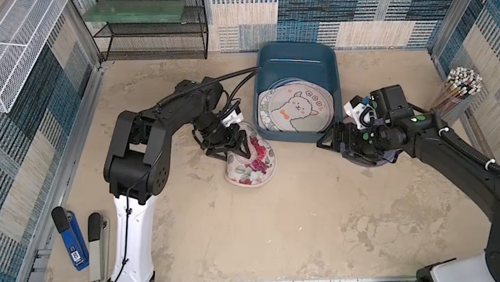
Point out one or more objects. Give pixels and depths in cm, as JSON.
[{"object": "clear cup of pencils", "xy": [462, 83], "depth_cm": 89.9}]
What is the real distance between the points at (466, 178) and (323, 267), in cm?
42.3
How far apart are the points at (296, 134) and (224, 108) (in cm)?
22.4
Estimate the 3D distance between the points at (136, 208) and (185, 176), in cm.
36.4
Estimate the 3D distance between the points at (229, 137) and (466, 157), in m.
0.51
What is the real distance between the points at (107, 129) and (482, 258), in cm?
93.9
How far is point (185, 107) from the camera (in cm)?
69.4
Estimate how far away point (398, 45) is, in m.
1.27
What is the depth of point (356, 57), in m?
1.22
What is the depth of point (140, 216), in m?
0.59
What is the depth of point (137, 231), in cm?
60.2
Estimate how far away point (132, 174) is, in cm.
57.1
